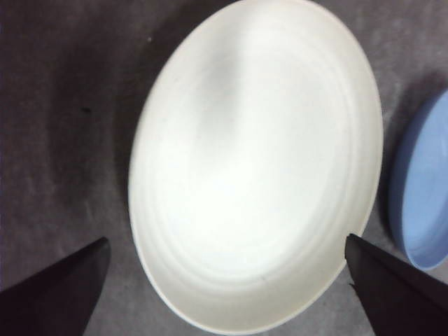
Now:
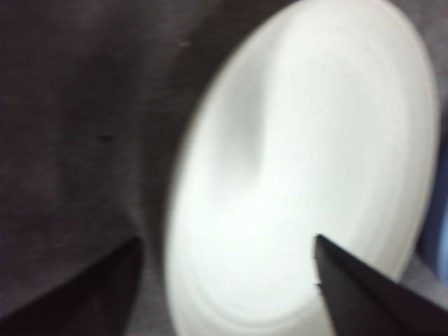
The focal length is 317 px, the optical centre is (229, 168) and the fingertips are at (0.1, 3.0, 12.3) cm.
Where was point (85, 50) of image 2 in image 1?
[70, 42]
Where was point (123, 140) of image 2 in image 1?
[100, 112]
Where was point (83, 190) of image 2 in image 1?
[69, 149]
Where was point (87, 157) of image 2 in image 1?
[72, 124]
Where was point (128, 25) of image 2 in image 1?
[103, 24]
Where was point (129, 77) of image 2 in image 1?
[104, 64]
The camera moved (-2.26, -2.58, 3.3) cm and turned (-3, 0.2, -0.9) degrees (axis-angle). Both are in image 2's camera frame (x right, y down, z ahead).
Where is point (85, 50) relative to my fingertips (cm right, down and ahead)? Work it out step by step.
Same point in image 1: (70, 42)
Lens distortion: small
With the camera's turn undone = (70, 42) rotated by (3, -0.2, 0.9) degrees = (67, 20)
Shift in y = 20 − 50 = -30 px
Pixels from centre = 20 − 168 = -148 px
Depth = (focal length × move down − pixels from centre × move ahead) ÷ shift = (317 × (-2.58) − (-148) × 3.3) ÷ (-30) = (-817.86 − (-488.4)) ÷ (-30) = -329.46 ÷ (-30) = 11.0 cm
Right of the camera = (x − centre x) × depth ÷ focal length = (85 − 229) × 11.0 ÷ 317 = -5.0 cm
Down from the camera = (y − centre y) × depth ÷ focal length = (50 − 168) × 11.0 ÷ 317 = -4.1 cm
From the fingertips = (right, down, depth) − fingertips = (-5.0, -4.1, 11.0) − (0.1, 3.0, 12.3) = (-5.1, -7.1, -1.3) cm
Between the fingers? no
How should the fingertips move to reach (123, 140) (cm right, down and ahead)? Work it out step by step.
Same point in image 1: (100, 112)
Lens distortion: small
With the camera's turn undone = (100, 112) rotated by (3, -0.2, 0.9) degrees = (98, 93)
Shift in y = 93 − 140 = -47 px
Pixels from centre = 93 − 168 = -75 px
Depth = (focal length × move down − pixels from centre × move ahead) ÷ shift = (317 × (-2.58) − (-75) × 3.3) ÷ (-47) = (-817.86 − (-247.5)) ÷ (-47) = -570.36 ÷ (-47) = 12.1 cm
Right of the camera = (x − centre x) × depth ÷ focal length = (123 − 229) × 12.1 ÷ 317 = -4.0 cm
Down from the camera = (y − centre y) × depth ÷ focal length = (140 − 168) × 12.1 ÷ 317 = -1.1 cm
From the fingertips = (right, down, depth) − fingertips = (-4.0, -1.1, 12.1) − (0.1, 3.0, 12.3) = (-4.1, -4.1, -0.2) cm
Between the fingers? no
